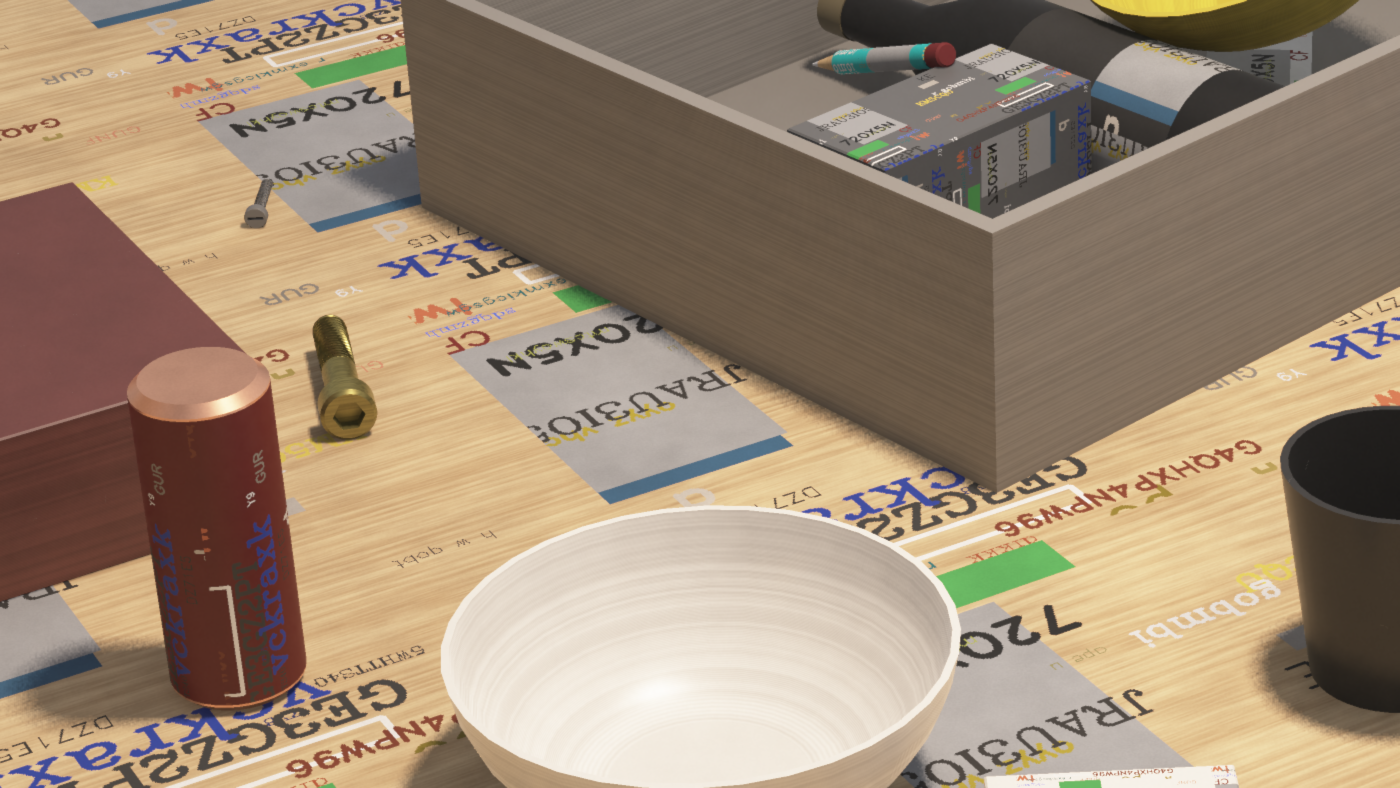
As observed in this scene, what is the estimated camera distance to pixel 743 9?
182.7 cm

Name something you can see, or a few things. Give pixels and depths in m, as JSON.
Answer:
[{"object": "bolt", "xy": [258, 209], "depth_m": 1.724}, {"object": "marker", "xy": [890, 58], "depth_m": 1.690}]

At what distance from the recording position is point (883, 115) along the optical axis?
5.305ft

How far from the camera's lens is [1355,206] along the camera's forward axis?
1566 millimetres

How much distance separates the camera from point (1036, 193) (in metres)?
1.641

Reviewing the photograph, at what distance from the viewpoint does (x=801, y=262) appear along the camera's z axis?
1.515 metres

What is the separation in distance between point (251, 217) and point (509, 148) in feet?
0.490

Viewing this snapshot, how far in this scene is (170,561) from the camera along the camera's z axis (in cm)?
132.5

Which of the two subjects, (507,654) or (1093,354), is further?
(1093,354)

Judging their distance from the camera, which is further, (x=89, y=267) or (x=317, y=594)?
(x=89, y=267)

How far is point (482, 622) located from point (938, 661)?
0.168 meters

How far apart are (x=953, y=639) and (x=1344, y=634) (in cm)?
15.4

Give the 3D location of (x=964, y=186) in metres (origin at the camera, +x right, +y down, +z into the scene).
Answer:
(0.120, -0.094, 1.606)

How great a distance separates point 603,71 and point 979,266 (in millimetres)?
238

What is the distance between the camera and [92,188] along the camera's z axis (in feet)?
5.846

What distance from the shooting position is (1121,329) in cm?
148.6

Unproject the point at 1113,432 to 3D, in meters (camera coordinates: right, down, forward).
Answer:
(0.176, 0.016, 1.506)

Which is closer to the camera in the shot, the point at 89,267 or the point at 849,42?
the point at 89,267
